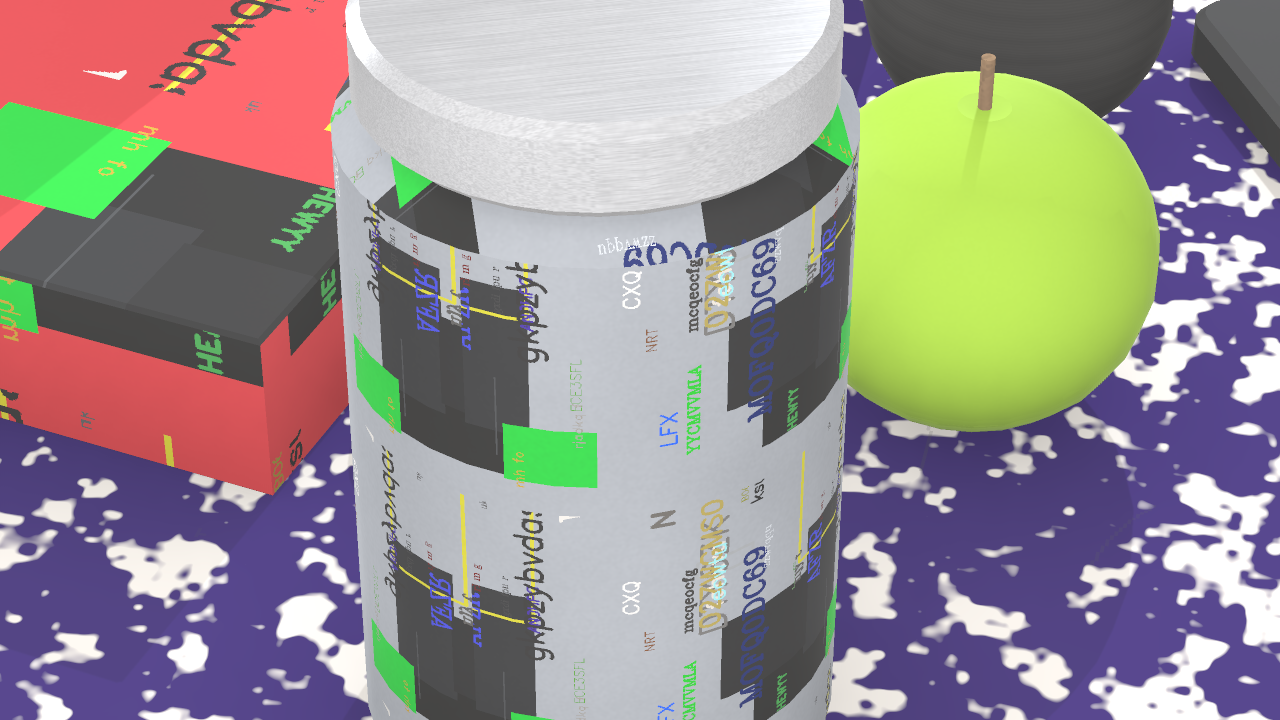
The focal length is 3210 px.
> In three-dimensional space, how far apart are the point at (208, 259) and the point at (445, 3)? Report lengths in mm.
137 millimetres
> The point at (385, 459) from the point at (150, 200), distance? Report lengths in mm.
134 millimetres
> Judging from the image, how far is the point at (106, 49) from the point at (43, 118)? Report lengths in mm.
27 millimetres
> Ranking the point at (385, 459) and the point at (43, 118) by distance from the camera, which comes out farther?
the point at (43, 118)
> I'm trying to figure out how much farther back the point at (150, 200) is than the point at (445, 3). Any idea? Report lengths in mm.
139 millimetres
> Compute the depth of the point at (106, 49) in camera coordinates. Report lengths in mm.
630 millimetres
> The point at (208, 259) is how far from the camera? Report lengths in mm.
572 millimetres
> From the camera, how far is the point at (1264, 303)? Report lengths in mm.
622 millimetres
